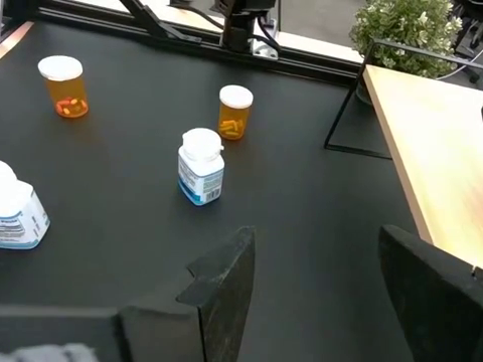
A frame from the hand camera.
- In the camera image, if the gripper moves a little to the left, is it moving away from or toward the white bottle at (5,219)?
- Toward.
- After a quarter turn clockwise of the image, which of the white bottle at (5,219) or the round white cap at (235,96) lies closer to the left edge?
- The white bottle.
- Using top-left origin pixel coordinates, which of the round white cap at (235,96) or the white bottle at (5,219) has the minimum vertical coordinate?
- The round white cap.
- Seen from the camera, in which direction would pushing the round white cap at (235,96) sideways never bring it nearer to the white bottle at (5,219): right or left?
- Right.
